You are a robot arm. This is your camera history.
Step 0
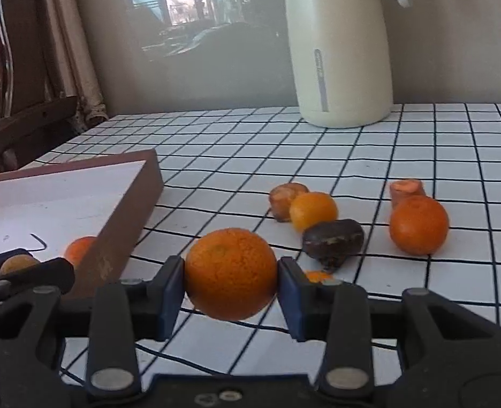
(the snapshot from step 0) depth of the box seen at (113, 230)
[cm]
About 29 cm.
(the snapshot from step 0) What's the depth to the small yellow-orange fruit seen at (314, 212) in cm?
About 29 cm.
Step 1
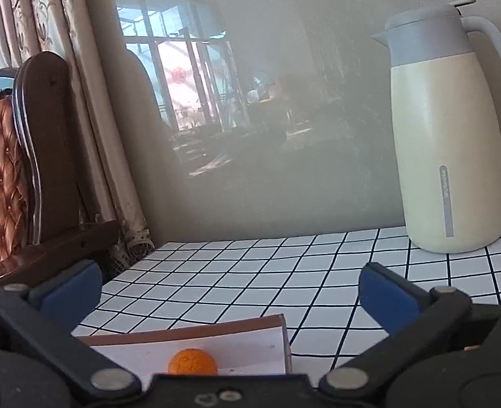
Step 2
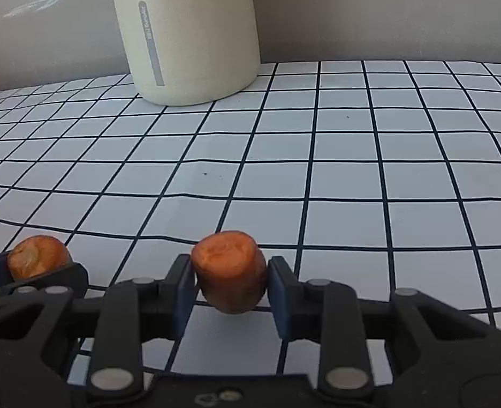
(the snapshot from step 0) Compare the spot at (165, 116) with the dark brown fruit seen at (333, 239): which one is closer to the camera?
The dark brown fruit seen at (333, 239).
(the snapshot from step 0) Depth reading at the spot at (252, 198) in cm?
About 38 cm.
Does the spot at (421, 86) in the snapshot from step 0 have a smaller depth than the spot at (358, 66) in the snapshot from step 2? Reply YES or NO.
NO.
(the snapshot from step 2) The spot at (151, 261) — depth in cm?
About 21 cm.
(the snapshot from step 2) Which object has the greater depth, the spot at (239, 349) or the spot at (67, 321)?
The spot at (239, 349).
